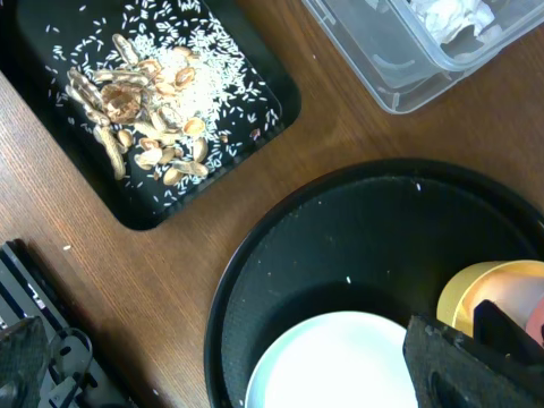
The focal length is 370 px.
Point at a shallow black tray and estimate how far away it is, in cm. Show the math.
Position in the image: (360, 245)
Edge pixels: (210, 317), (523, 201)
Apparent size = sqrt((523 - 210)**2 + (317 - 201)**2) = 334 px
Real size ~ 31.1 cm
Depth = focal length * real size / apparent size = 370 * 31.1 / 334 = 34.5 cm
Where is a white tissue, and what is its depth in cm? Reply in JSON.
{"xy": [453, 18], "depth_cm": 31.8}
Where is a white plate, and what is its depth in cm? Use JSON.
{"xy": [331, 366], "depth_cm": 35.8}
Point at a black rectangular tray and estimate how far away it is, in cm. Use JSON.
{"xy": [18, 27], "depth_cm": 33.8}
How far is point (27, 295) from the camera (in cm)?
33.7
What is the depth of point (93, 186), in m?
0.32
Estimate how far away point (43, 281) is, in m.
0.35
